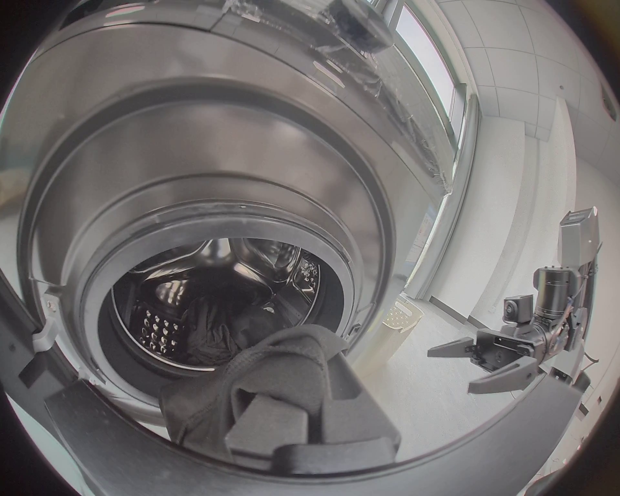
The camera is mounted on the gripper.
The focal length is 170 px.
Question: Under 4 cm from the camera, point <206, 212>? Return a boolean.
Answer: false

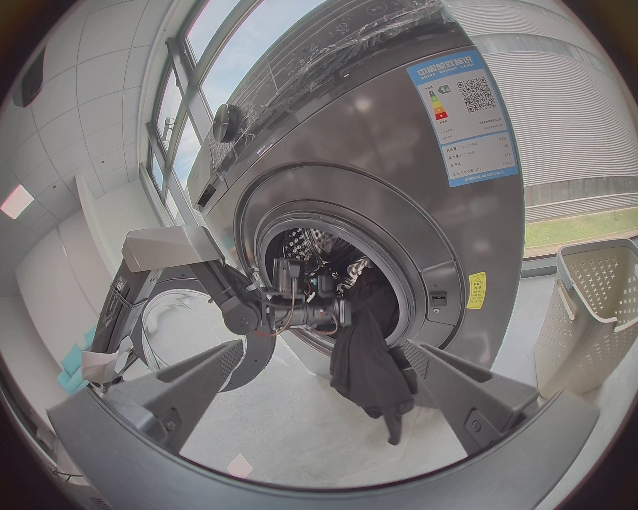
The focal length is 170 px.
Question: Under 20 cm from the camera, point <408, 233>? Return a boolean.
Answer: true

